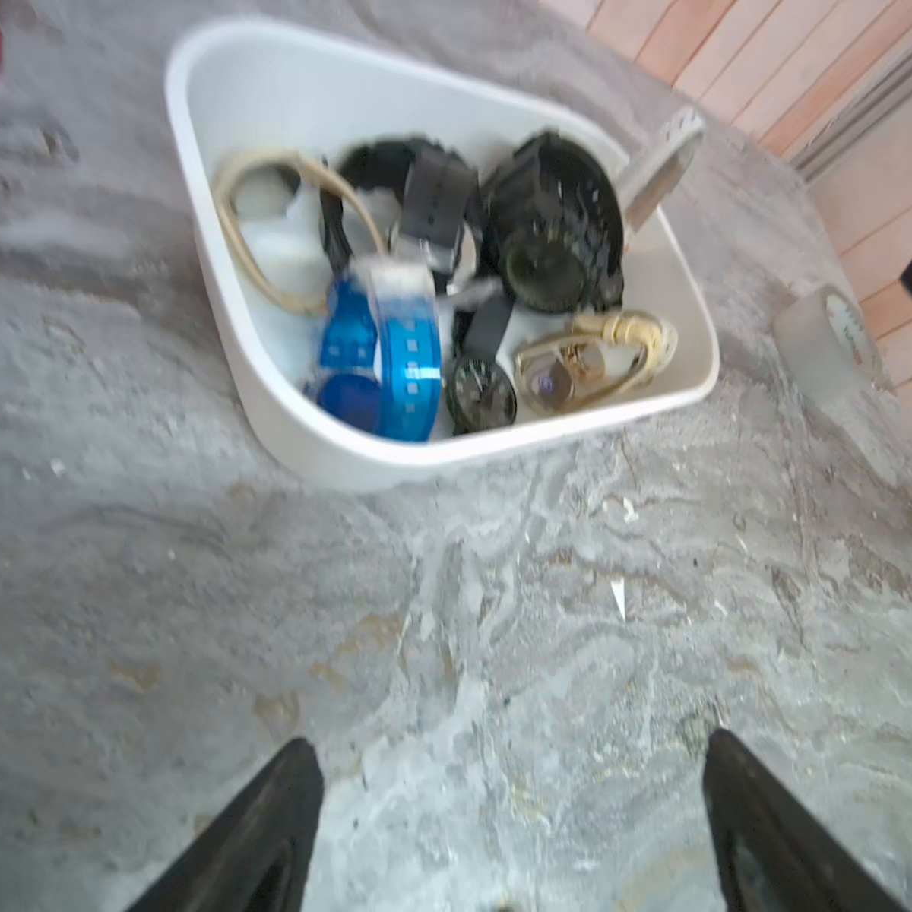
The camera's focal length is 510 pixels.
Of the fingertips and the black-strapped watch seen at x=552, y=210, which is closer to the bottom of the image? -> The fingertips are closer to the bottom edge than the black-strapped watch seen at x=552, y=210.
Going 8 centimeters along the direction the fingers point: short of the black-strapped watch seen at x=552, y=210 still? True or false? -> true
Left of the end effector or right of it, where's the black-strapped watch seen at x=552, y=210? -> Right, I think.
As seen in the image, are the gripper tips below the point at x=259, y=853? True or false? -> False.
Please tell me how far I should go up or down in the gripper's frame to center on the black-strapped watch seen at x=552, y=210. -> Move 8.0 centimeters up.
